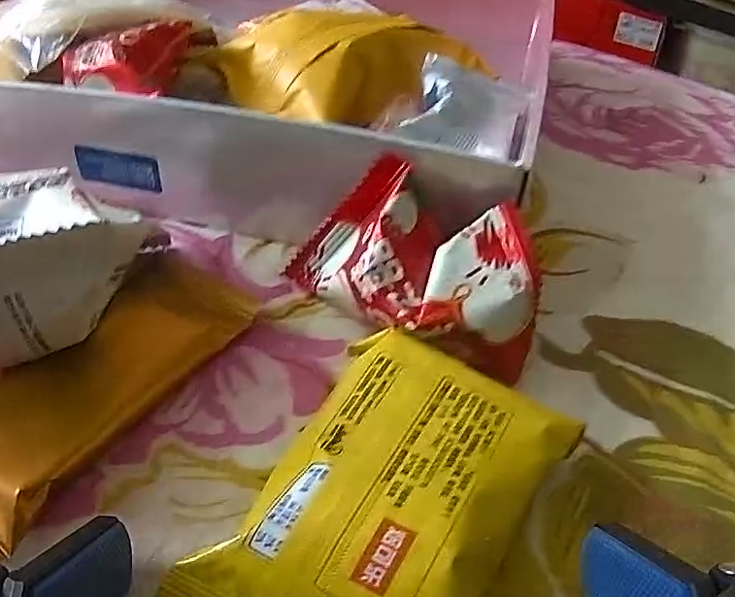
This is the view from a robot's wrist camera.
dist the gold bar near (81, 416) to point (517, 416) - 4.0 inches
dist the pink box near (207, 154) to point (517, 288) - 3.8 inches
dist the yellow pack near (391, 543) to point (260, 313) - 3.5 inches
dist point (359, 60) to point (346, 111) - 0.8 inches
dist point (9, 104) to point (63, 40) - 1.1 inches
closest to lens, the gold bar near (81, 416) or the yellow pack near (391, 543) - the yellow pack
